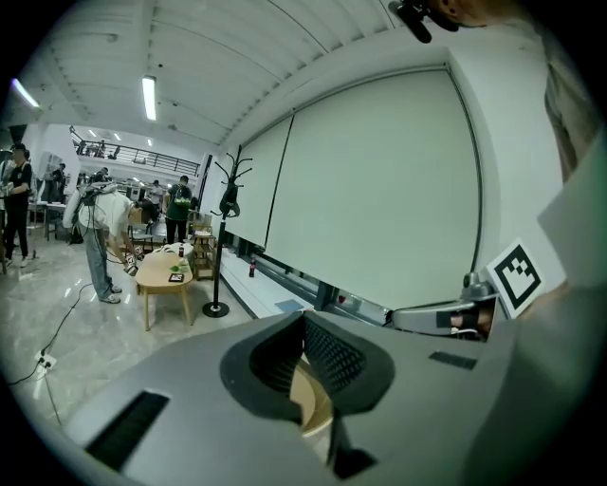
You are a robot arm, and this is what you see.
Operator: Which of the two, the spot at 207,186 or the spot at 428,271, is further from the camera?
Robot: The spot at 207,186.
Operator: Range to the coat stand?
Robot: 4.3 feet.
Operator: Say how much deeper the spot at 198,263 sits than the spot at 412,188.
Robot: 5.3 feet.
